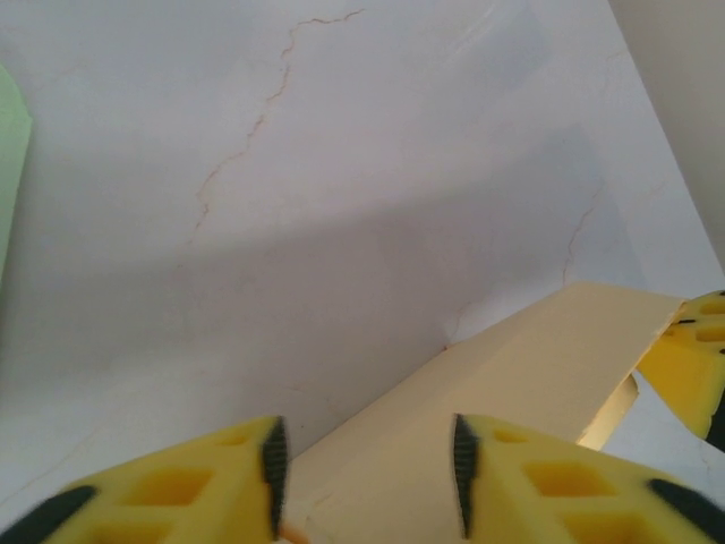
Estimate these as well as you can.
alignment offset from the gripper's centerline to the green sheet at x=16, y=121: left 149 mm, then up 48 mm
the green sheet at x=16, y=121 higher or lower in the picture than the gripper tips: higher
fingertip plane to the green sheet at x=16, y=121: 125 mm
